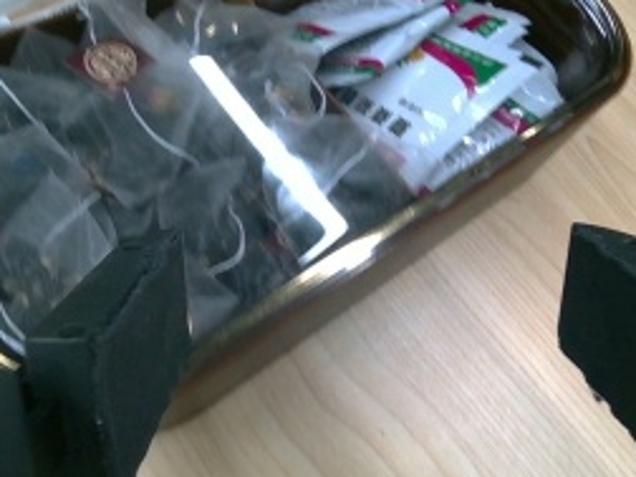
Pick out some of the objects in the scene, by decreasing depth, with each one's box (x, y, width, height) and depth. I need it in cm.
clear tea bag: [8, 28, 68, 50], 17.2 cm
clear tea bag: [262, 114, 152, 138], 16.9 cm
clear tea bag: [212, 179, 91, 131], 16.2 cm
clear tea bag: [159, 159, 88, 179], 15.8 cm

